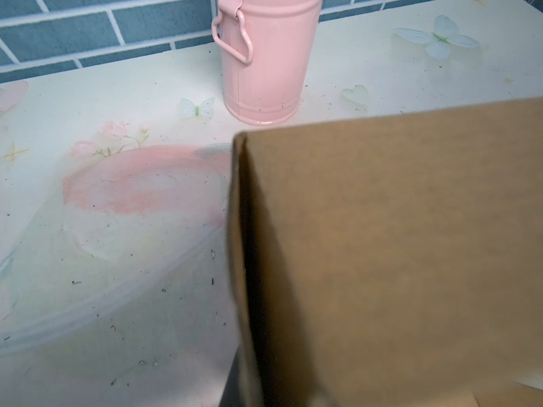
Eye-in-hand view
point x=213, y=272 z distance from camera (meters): 0.19
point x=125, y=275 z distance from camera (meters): 0.18
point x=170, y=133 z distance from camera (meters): 0.25
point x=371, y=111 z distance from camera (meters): 0.30
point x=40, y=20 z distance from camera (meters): 0.26
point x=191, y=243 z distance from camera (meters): 0.20
